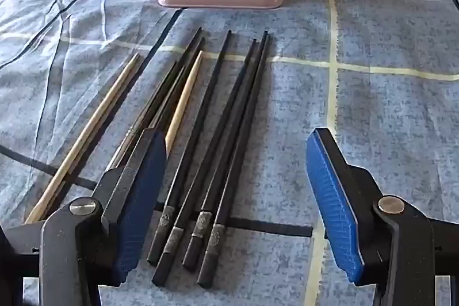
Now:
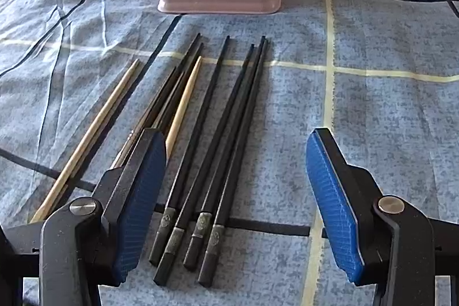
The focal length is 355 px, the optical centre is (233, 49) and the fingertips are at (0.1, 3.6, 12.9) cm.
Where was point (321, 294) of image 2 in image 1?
[323, 297]
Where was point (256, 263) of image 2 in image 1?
[257, 264]
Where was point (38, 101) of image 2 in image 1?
[36, 95]
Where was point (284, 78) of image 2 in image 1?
[286, 75]
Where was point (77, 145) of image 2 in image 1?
[75, 140]
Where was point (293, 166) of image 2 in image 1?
[295, 164]
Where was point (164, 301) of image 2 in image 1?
[162, 302]
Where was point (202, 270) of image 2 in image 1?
[201, 271]
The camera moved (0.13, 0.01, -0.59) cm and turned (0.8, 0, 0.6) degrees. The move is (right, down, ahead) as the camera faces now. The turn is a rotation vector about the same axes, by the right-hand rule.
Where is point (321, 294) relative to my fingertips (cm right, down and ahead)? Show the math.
In image 1: (323, 297)
Lens distortion: too large to triangulate
Depth ~ 15.0 cm
Right of the camera ~ 4.6 cm
Down from the camera ~ 12.9 cm
Offset = (right, down, depth) - fingertips = (4.6, 12.9, 15.0) - (0.1, 3.6, 12.9) = (4.5, 9.3, 2.1) cm
Between the fingers? no
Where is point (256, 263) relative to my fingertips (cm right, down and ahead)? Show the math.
In image 1: (257, 264)
Lens distortion: too large to triangulate
Depth ~ 17.1 cm
Right of the camera ~ 1.3 cm
Down from the camera ~ 11.9 cm
Offset = (right, down, depth) - fingertips = (1.3, 11.9, 17.1) - (0.1, 3.6, 12.9) = (1.2, 8.3, 4.2) cm
Between the fingers? no
